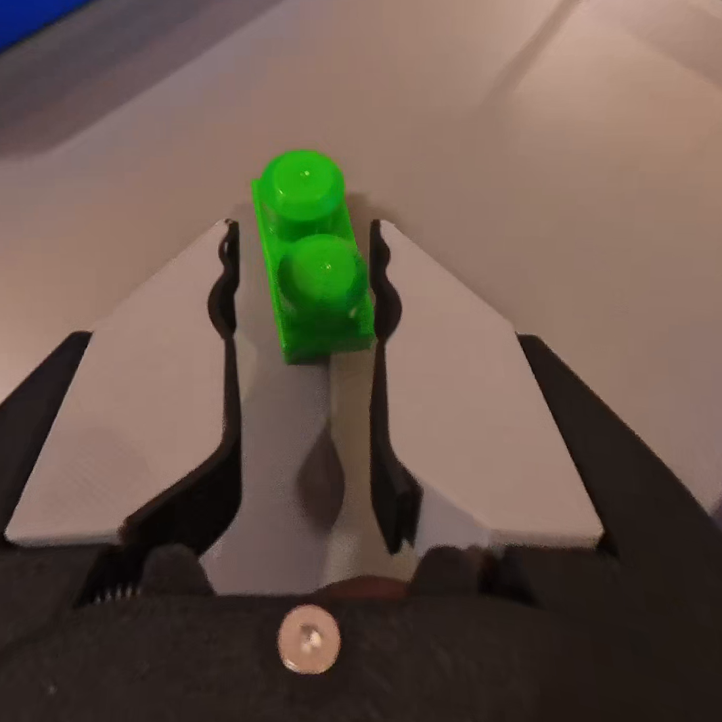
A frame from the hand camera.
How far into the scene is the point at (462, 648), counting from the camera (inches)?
Roughly 2.2 inches from the viewpoint.
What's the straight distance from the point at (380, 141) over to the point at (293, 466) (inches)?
roughly 5.1 inches
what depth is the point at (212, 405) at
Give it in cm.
I'd say 7.9 centimetres.
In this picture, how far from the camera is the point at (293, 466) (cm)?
The depth is 17.4 centimetres.
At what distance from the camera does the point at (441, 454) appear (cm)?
About 7.6 centimetres from the camera.
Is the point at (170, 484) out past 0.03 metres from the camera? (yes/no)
yes
